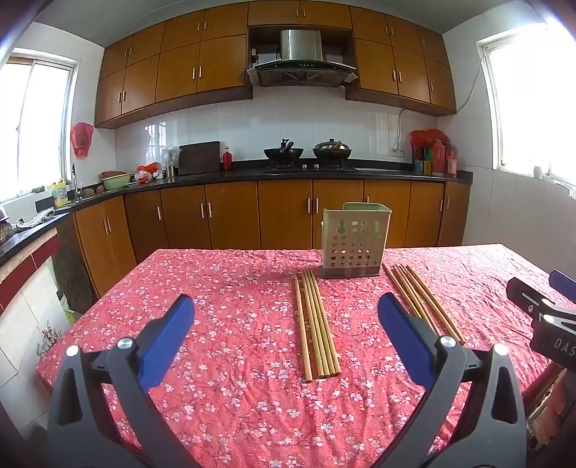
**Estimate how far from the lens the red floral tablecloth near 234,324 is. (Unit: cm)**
31.0 centimeters

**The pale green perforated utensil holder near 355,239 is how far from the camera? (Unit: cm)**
40.9 centimeters

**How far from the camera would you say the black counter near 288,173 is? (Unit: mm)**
1486 millimeters

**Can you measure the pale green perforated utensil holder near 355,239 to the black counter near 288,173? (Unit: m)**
1.168 meters

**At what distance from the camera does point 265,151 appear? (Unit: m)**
1.642 meters

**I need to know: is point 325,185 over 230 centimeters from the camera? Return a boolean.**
false

